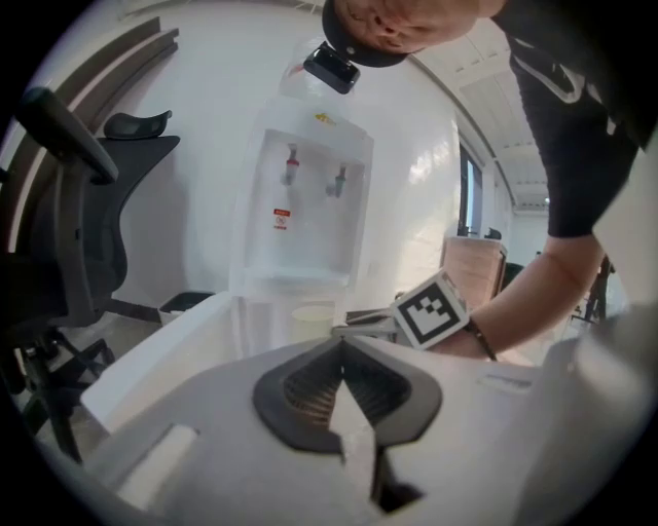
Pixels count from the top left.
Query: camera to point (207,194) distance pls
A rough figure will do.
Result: 0.55m.
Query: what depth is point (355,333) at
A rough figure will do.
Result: 0.22m.
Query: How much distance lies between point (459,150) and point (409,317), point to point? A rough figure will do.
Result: 2.26m.
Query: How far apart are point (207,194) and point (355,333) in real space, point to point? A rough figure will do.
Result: 0.80m.
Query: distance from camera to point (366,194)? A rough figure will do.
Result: 0.38m.
